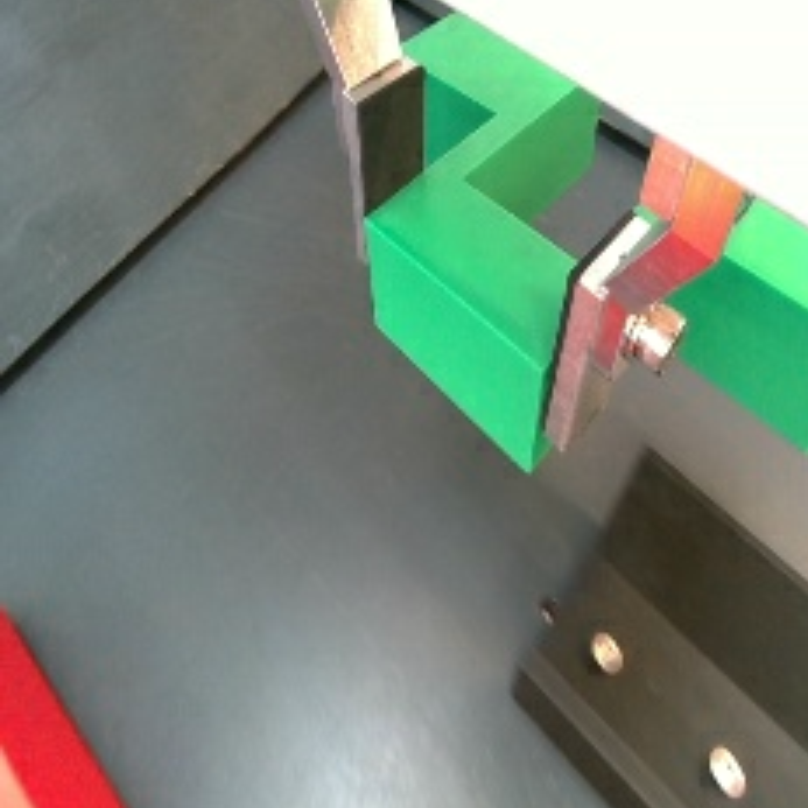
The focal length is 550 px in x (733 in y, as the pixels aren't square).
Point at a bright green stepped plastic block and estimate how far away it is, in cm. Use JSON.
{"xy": [463, 285], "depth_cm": 14.3}
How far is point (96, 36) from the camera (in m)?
0.289
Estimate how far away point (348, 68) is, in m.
0.142
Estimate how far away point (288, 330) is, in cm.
29.2
